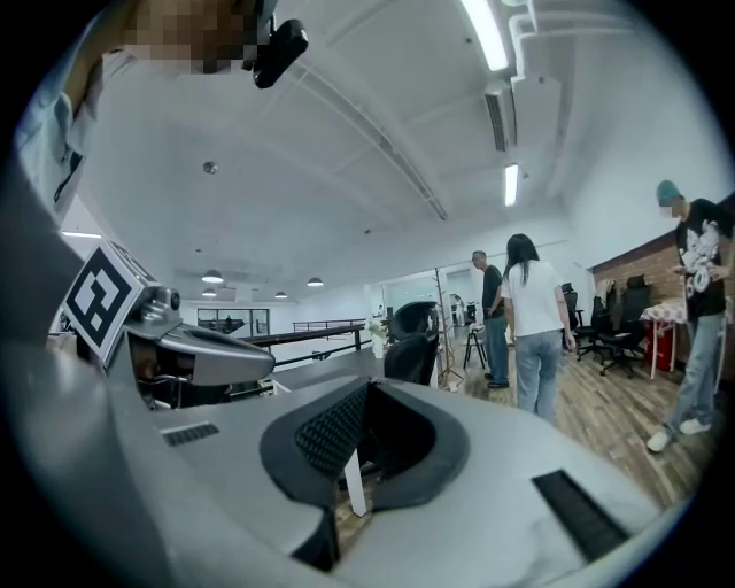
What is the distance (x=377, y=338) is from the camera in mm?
1416

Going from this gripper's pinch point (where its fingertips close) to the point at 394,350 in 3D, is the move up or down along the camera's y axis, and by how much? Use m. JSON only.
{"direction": "down", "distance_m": 0.169}

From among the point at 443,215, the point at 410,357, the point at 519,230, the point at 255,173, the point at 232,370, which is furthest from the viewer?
the point at 443,215

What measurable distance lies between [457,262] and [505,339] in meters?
2.56

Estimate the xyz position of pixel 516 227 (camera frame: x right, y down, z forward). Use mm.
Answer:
(3275, -1401, 3032)

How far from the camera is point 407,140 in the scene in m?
1.94

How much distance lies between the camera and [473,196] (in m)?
3.24

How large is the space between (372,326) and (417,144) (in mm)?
2635

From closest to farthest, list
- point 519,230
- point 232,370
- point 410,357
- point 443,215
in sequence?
1. point 232,370
2. point 410,357
3. point 519,230
4. point 443,215

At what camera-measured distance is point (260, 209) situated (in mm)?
3067

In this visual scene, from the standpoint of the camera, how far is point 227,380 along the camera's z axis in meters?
0.10

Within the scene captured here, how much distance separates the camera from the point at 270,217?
336.8 centimetres

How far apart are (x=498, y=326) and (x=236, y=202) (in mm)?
4770

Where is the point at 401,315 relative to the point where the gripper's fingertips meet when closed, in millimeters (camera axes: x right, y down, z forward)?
(147, 49, 616)

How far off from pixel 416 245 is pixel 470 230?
1.43 metres

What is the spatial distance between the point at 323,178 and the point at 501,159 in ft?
10.10

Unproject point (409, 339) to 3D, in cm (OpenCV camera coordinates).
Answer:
(16.8, 19.7, 68.4)

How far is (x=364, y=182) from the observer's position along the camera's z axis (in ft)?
9.62

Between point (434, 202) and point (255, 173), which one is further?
point (434, 202)

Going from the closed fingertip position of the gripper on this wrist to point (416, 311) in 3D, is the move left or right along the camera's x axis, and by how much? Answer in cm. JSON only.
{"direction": "right", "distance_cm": 22.6}

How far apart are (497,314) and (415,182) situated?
2591 mm

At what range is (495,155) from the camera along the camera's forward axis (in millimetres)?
2020

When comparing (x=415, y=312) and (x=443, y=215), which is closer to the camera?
(x=415, y=312)

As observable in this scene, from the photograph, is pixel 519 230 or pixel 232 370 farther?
pixel 519 230

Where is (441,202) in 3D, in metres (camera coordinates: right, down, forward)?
(1.623, -1.959, 3.436)

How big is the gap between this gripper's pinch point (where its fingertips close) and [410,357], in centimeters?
68.9

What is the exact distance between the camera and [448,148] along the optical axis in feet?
6.87
